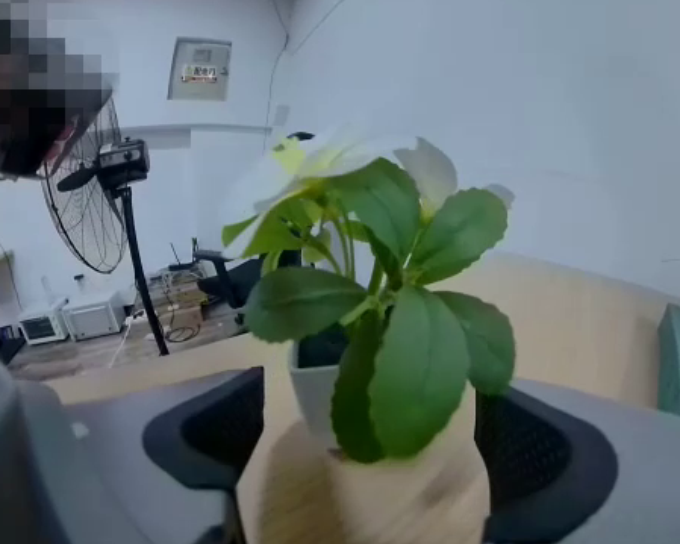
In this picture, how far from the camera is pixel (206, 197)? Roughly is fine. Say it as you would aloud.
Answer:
one hundred sixty-three centimetres
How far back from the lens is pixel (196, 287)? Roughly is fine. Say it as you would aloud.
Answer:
one hundred fifty-nine centimetres
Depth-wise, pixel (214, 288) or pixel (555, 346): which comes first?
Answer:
pixel (555, 346)
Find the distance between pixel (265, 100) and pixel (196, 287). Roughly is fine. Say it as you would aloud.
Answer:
one hundred fifty-four centimetres
